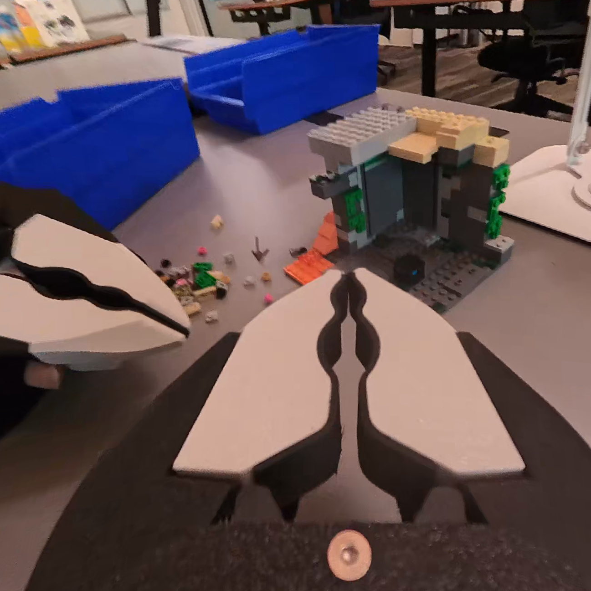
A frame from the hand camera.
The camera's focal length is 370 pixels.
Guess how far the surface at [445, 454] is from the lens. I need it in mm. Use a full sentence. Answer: The surface at [445, 454] has a depth from the camera of 63 mm.
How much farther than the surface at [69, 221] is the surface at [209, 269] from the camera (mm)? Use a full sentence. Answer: The surface at [209, 269] is more remote from the camera than the surface at [69, 221] by 140 mm.
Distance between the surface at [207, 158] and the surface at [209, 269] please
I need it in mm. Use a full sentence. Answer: The distance of the surface at [207, 158] from the surface at [209, 269] is about 302 mm.
